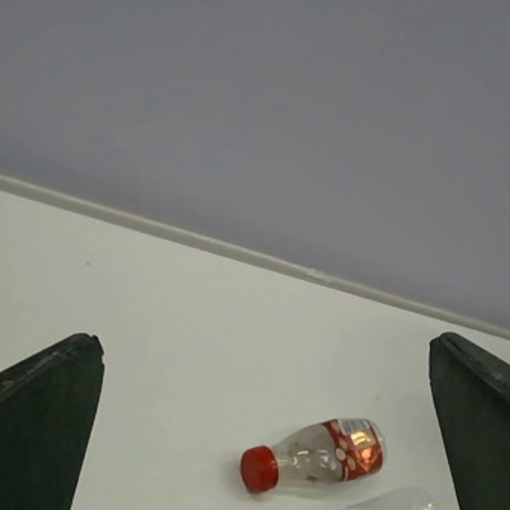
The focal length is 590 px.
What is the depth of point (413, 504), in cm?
61.7
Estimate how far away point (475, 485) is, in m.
0.117
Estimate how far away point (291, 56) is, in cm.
67.4
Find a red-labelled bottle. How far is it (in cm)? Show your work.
Pixel: (339, 450)
Edges: (307, 427), (317, 485)
Apparent size = √((317 − 307)² + (485 − 427)²) = 59 px
Real size ≈ 5.4 cm
Distance = focal length × real size / apparent size = 590 × 5.4 / 59 = 54.0 cm
